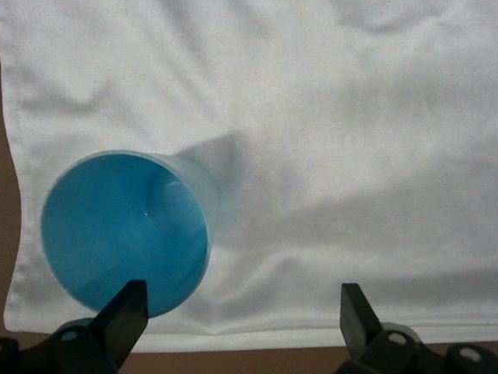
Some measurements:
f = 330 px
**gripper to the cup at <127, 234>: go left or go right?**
It's left for the cup at <127, 234>.

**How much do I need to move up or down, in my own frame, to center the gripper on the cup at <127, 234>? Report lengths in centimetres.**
I'd say 2.2 centimetres up.

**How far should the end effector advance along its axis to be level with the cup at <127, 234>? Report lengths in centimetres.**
I'd say 3.6 centimetres.

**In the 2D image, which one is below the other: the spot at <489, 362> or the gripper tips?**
In the 2D image, the spot at <489, 362> is below the gripper tips.

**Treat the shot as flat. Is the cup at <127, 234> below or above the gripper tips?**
The cup at <127, 234> appears above the gripper tips in the shot.

